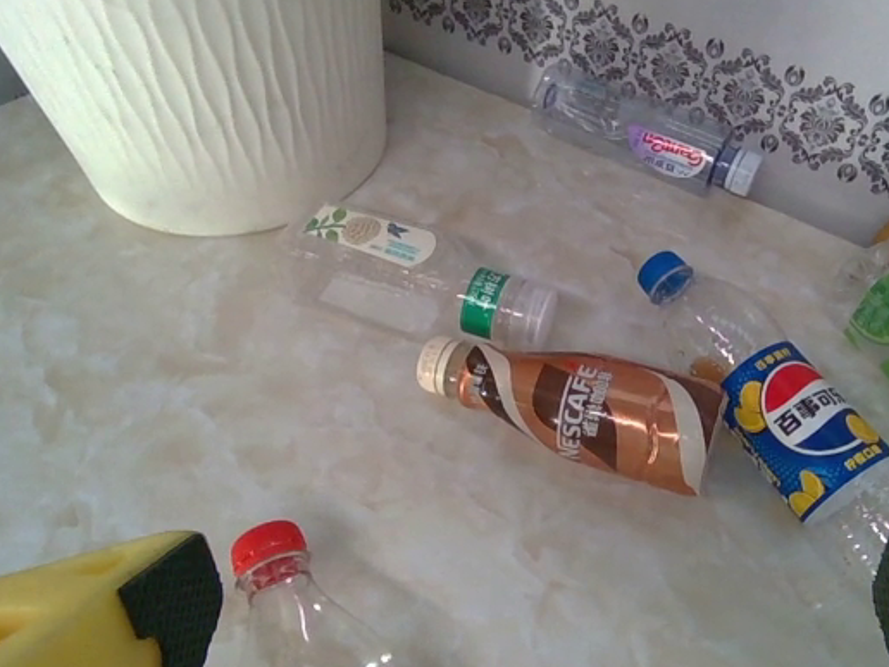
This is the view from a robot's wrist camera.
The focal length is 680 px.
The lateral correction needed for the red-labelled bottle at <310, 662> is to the left.
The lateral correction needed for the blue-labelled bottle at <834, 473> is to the right.
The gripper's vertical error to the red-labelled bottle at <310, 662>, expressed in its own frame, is 19.7 cm down.
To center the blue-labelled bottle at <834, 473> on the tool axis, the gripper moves 13.4 cm right and 13.3 cm down.
